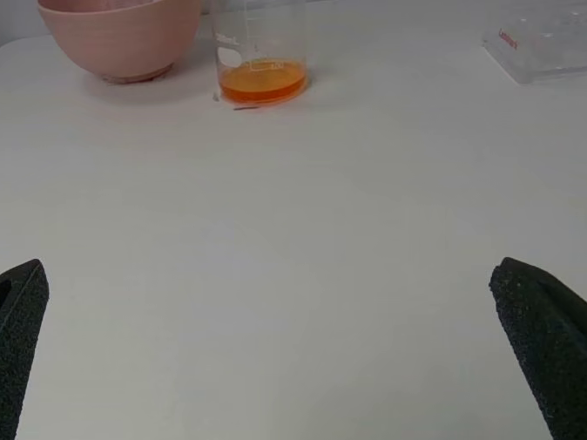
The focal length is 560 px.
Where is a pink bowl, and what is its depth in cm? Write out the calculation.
Pixel: (127, 42)
Endpoints: (52, 33), (195, 33)
Apparent size = 195 - 52 = 143 px
True size ≈ 12.2 cm
Depth = focal length × true size / apparent size = 560 × 12.2 / 143 = 47.8 cm
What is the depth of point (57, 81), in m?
0.521
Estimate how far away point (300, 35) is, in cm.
43.2
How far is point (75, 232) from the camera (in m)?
0.357
